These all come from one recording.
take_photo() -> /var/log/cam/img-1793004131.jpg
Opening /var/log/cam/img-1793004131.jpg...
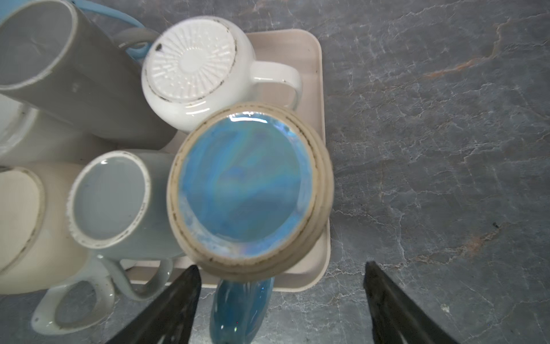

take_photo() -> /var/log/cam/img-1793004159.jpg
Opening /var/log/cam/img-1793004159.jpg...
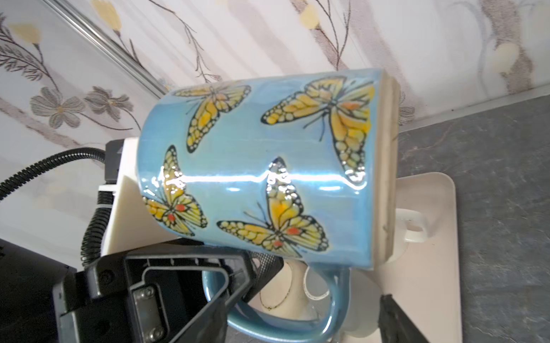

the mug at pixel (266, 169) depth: 9 cm.
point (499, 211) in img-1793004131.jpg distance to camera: 18 cm.
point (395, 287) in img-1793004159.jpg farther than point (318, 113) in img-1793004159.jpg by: 24 cm.
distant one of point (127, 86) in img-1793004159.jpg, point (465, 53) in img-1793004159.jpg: Point (127, 86) in img-1793004159.jpg.
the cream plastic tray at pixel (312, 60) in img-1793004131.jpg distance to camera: 24 cm.
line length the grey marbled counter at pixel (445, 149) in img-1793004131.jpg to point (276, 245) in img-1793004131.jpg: 21 cm.
